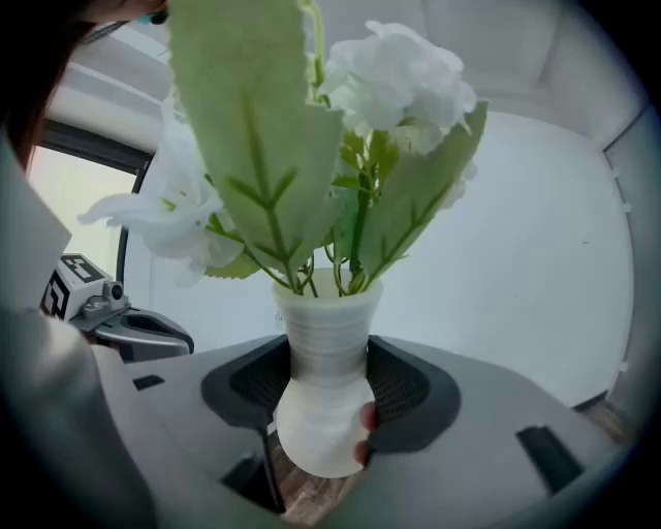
Which one is more distant from the lens: point 378,315 or point 244,304?
Answer: Point 244,304.
Tell me the distance between the camera and point 380,383.
Answer: 7.1 cm.
Now determine: point 212,334 or point 265,378, which is farther from the camera?
Answer: Point 212,334.
Which one is farther, camera-wise: point 206,288 or point 471,308?
Answer: Point 206,288.
